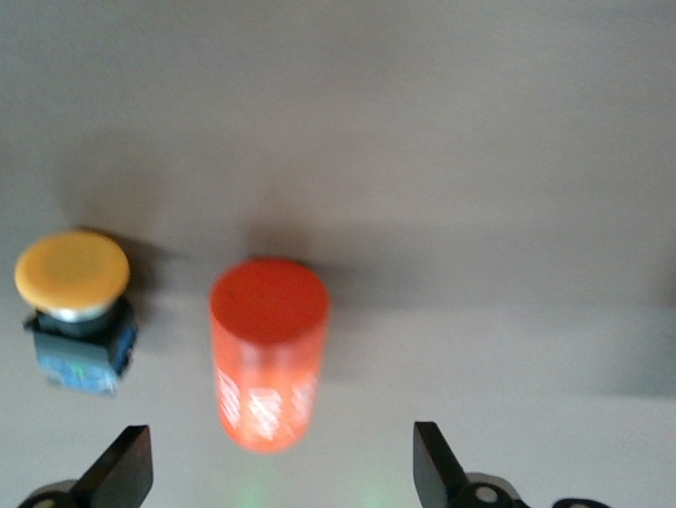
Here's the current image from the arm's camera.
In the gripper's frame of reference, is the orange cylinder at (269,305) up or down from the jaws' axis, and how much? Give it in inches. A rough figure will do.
up by 2 in
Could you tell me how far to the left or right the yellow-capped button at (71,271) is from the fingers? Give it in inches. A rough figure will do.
left by 3 in
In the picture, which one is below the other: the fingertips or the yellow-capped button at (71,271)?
the fingertips
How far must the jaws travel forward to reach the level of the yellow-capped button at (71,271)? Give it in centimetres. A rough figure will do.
1 cm
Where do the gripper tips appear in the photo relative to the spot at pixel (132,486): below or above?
above
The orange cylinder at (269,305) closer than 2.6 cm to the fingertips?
no
